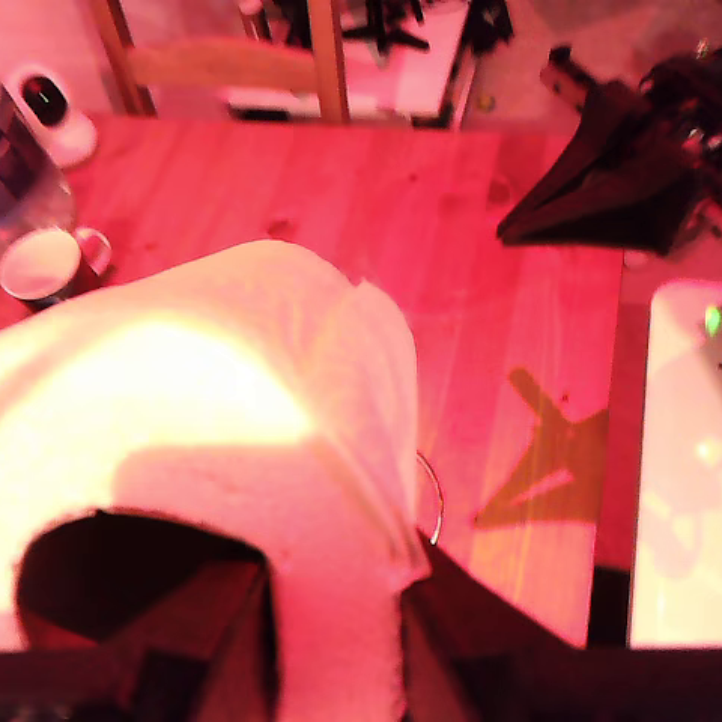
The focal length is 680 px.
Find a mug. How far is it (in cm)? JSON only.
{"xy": [47, 266], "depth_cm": 68.7}
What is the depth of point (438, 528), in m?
0.543
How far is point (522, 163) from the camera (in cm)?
71.5
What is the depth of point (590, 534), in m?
0.520
